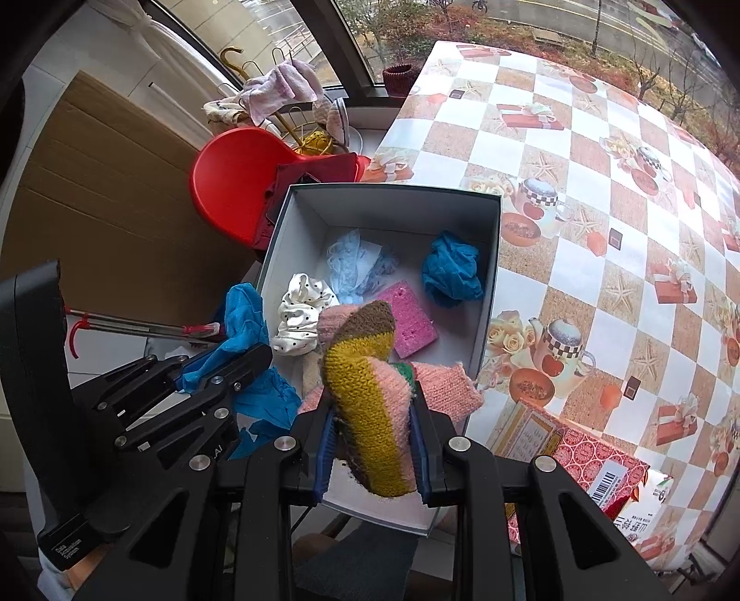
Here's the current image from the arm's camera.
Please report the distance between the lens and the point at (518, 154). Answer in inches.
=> 12
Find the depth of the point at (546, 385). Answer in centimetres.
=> 25
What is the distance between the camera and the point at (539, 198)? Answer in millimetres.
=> 280
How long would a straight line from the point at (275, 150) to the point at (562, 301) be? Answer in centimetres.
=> 75
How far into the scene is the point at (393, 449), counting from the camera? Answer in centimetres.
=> 9
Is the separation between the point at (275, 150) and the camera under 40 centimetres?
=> nope
